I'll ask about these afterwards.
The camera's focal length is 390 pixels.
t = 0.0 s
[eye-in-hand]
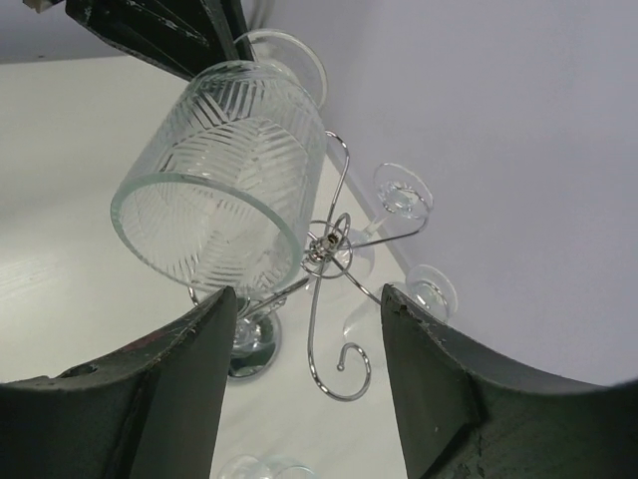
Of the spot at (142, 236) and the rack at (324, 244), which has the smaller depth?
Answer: The spot at (142, 236)
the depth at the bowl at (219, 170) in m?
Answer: 0.122 m
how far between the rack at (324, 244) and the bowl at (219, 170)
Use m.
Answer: 0.218 m
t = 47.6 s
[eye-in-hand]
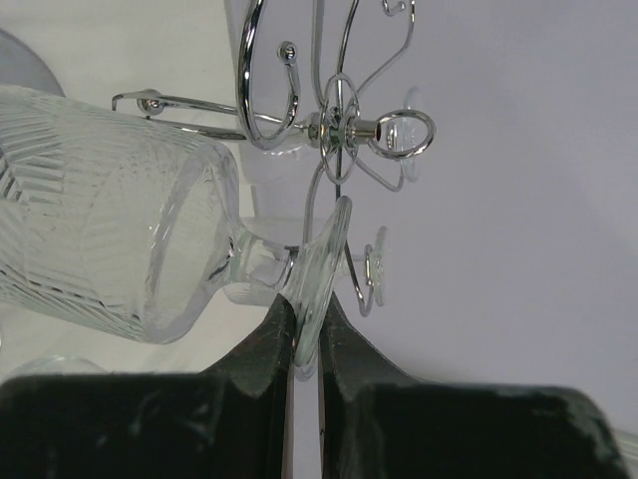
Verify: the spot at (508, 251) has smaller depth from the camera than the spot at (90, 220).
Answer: No
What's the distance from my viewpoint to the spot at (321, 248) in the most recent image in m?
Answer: 0.116 m
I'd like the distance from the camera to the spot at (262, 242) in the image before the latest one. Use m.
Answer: 0.158 m
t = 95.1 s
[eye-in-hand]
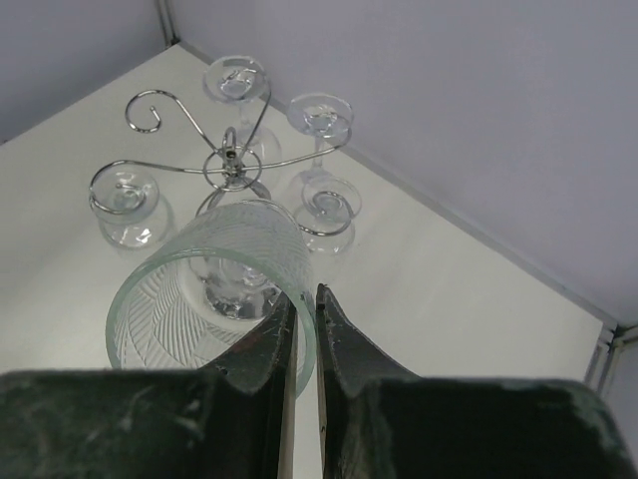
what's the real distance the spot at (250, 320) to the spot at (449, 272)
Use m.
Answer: 0.603 m
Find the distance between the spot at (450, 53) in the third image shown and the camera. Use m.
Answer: 0.578 m
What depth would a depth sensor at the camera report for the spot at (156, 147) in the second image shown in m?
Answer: 0.107 m
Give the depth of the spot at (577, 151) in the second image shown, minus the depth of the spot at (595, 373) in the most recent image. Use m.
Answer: -0.167 m
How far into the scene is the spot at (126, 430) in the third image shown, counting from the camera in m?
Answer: 0.031 m
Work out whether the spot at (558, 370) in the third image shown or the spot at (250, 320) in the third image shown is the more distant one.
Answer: The spot at (558, 370) in the third image shown
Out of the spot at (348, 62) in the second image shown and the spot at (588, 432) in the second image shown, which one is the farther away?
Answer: The spot at (348, 62) in the second image shown
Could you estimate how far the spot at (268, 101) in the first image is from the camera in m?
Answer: 0.143 m
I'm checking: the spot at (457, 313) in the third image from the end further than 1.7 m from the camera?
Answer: No
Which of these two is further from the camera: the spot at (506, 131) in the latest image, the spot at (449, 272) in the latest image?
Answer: The spot at (449, 272) in the latest image
